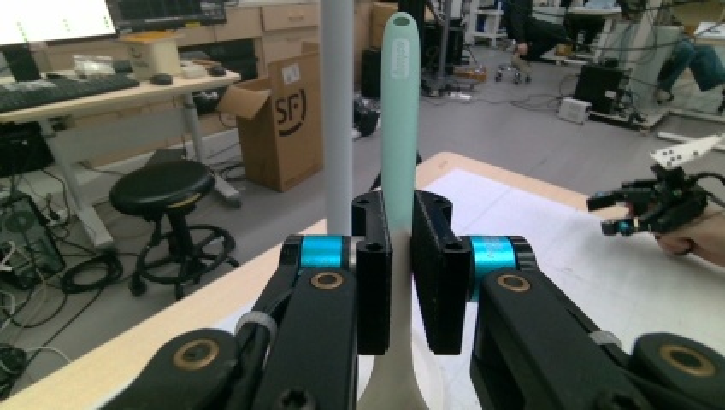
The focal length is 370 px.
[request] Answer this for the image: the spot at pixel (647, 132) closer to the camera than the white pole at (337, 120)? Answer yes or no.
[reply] no
